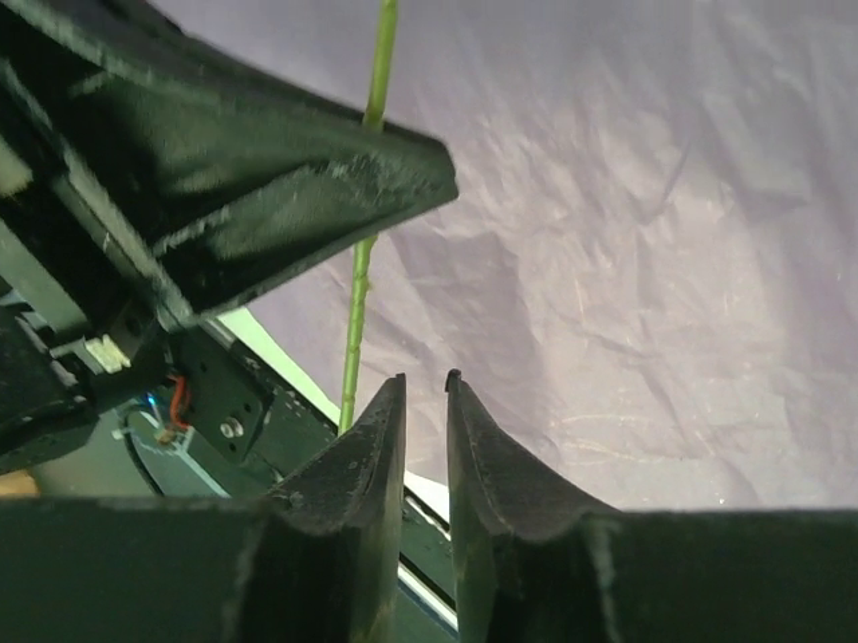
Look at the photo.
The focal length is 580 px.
Question: I need the approach-axis distance from the fingertips to the stem seen at column 378, row 119. Tell me briefly.
Answer: Still 5.6 cm.

Question: sideways move needed to align with the stem seen at column 378, row 119? Tell me briefly.
Answer: From here, 1.2 cm to the left.

